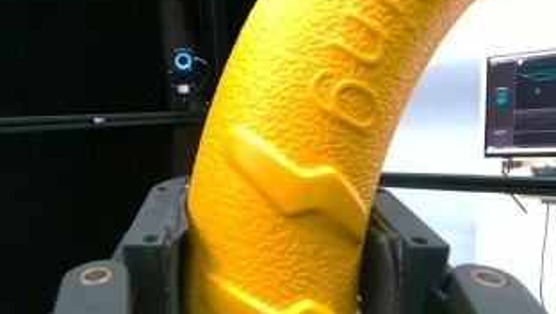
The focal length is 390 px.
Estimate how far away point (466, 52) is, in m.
1.40
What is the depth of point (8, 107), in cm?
95.0
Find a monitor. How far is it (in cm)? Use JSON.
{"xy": [547, 86], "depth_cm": 125.7}
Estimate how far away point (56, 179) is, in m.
1.07
